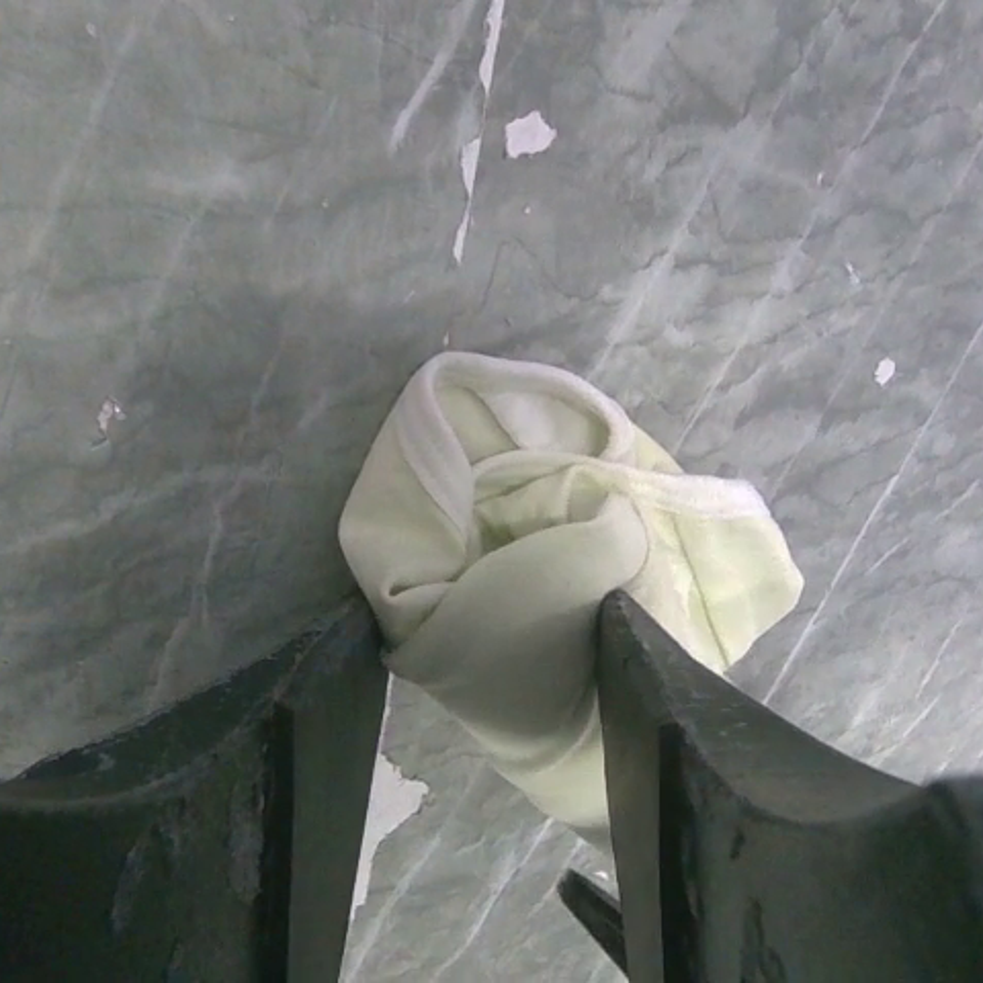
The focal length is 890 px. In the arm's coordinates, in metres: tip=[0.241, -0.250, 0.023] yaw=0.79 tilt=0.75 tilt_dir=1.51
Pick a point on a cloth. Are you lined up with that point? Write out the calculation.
Cloth: pixel (523, 506)
Where the gripper would land, going straight down: (487, 600)
Error right in the picture: about 0.005 m
Error up in the picture: about 0.018 m
Picture right, in the arm's axes = (cos(yaw), sin(yaw)) = (cos(0.79), sin(0.79)) = (0.704, 0.710)
Picture up, in the arm's axes = (-sin(yaw), cos(yaw)) = (-0.710, 0.704)
Move = error right * picture right + error up * picture up = 0.005 * (0.704, 0.710) + 0.018 * (-0.710, 0.704) = (-0.009, 0.016) m
Target = tip + move = (0.241, -0.250) + (-0.009, 0.016) = (0.232, -0.234) m
Length of the move = sqrt((-0.009)^2 + 0.016^2) = 0.018 m
Lined up (within 0.02 m)? 0.018 < 0.02, so yes
